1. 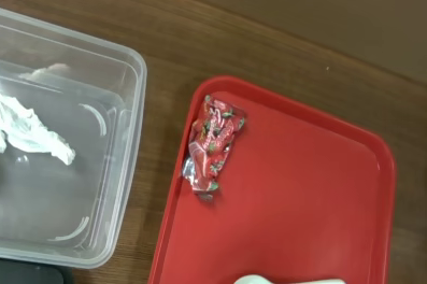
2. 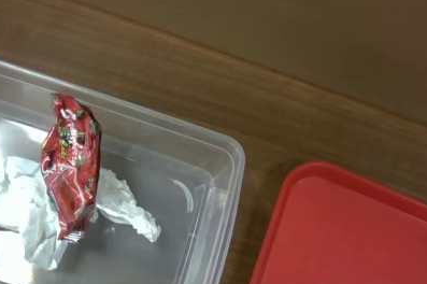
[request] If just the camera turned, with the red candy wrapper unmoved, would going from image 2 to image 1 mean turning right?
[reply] No
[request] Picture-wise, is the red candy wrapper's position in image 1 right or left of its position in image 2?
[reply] Right
